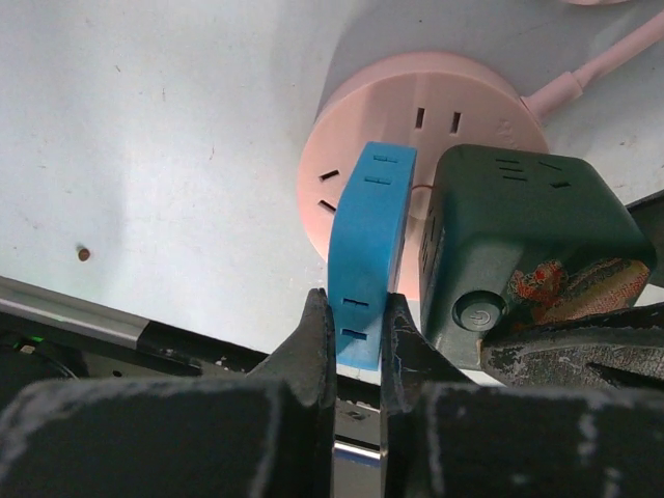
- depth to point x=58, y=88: 194 mm.
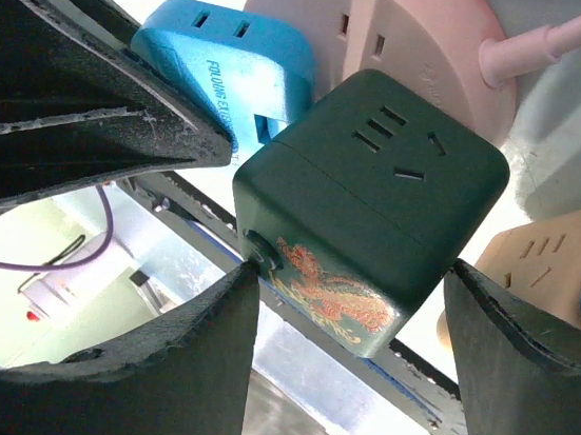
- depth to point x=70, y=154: 156 mm.
